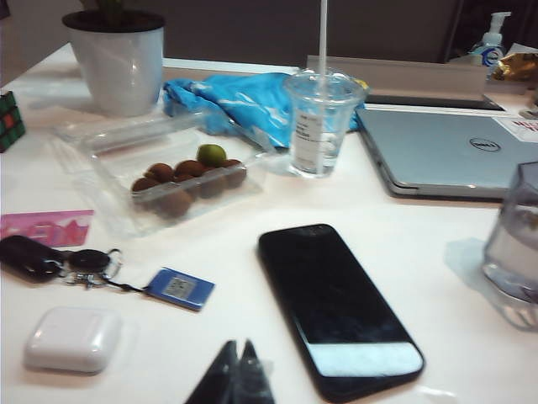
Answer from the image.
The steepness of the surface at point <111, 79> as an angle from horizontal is 80 deg.
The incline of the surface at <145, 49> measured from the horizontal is 82 deg.
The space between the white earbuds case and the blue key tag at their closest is 4 cm.
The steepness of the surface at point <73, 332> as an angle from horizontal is 1 deg.
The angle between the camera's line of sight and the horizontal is 36 deg.
